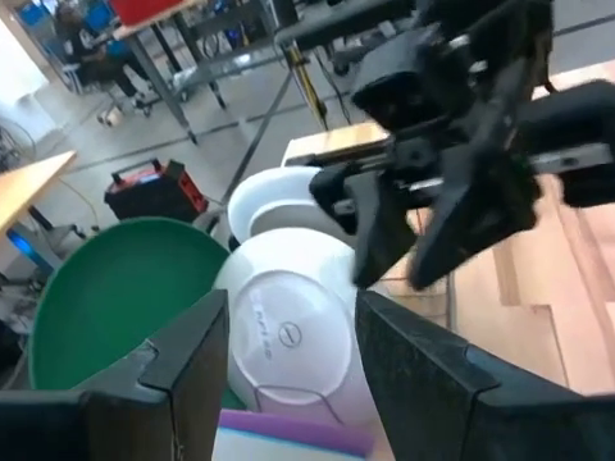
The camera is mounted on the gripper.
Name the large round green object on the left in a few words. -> A green plate
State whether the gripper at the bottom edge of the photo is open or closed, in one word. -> Open
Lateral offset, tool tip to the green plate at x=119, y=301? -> 153 mm left
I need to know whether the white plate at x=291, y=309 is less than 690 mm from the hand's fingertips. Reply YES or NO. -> YES
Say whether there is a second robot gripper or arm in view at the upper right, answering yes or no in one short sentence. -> Yes, a black robot arm is visible at the upper right.
